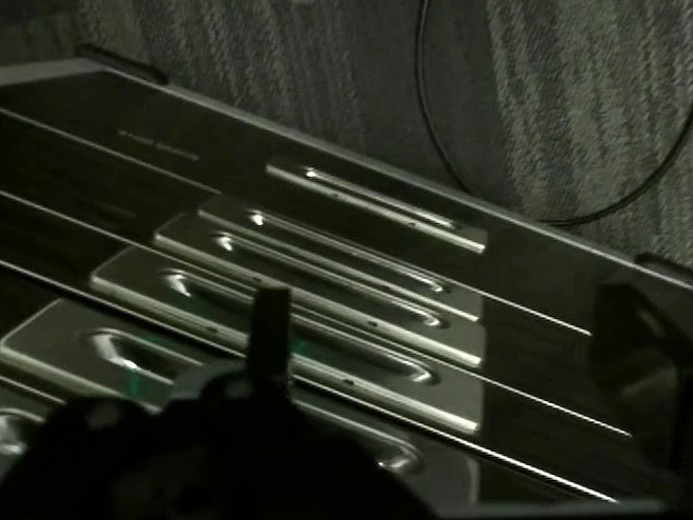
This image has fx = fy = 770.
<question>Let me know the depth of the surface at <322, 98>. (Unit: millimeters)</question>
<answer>Estimated at 1020 millimeters.</answer>
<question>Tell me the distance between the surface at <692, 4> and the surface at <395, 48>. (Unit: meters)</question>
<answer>They're about 0.349 meters apart.</answer>
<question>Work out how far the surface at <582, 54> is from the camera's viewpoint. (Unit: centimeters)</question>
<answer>Around 94.5 centimeters.</answer>
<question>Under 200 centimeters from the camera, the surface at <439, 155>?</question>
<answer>yes</answer>
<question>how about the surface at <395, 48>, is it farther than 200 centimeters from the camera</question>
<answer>no</answer>
